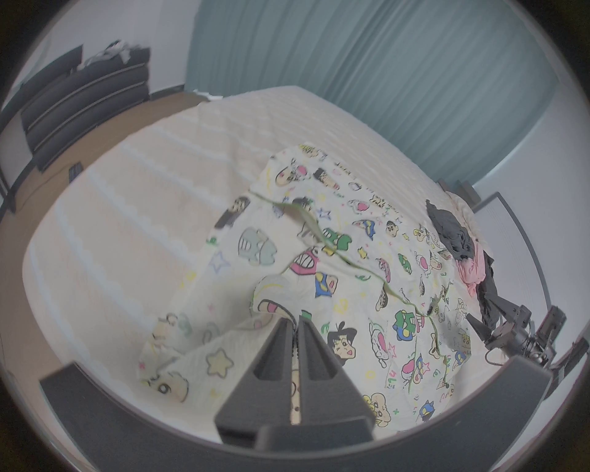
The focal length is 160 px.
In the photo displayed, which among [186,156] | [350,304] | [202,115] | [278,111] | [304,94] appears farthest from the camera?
[304,94]

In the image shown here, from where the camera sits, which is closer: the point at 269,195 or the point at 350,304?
the point at 350,304

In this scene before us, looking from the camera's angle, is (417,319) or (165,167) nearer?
(165,167)

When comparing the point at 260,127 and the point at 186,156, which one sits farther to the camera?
the point at 260,127

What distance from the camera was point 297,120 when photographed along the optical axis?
0.441 metres

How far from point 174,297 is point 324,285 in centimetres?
15.9

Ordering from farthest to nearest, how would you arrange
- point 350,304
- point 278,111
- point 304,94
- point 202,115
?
point 304,94
point 278,111
point 202,115
point 350,304

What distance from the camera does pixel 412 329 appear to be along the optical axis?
0.199 metres

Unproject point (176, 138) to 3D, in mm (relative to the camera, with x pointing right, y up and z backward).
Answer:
(-218, 181, -225)

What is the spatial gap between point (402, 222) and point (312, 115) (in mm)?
511

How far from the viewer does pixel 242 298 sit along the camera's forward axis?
0.142 meters

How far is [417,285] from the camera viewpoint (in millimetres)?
255

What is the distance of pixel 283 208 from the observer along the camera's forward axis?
221 millimetres

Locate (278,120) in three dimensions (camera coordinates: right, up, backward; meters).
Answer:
(-0.043, 0.331, -0.394)

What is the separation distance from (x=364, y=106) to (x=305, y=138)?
1.187m

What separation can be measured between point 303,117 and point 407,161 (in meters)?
0.835

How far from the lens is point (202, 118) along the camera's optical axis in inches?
11.14

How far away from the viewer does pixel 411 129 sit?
1032 millimetres

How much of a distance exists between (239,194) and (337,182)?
0.689 ft

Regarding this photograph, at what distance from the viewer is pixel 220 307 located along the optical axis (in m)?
0.131

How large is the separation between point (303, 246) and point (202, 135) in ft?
0.939

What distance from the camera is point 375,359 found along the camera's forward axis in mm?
156

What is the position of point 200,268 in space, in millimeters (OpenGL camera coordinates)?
(-92, -32, -140)
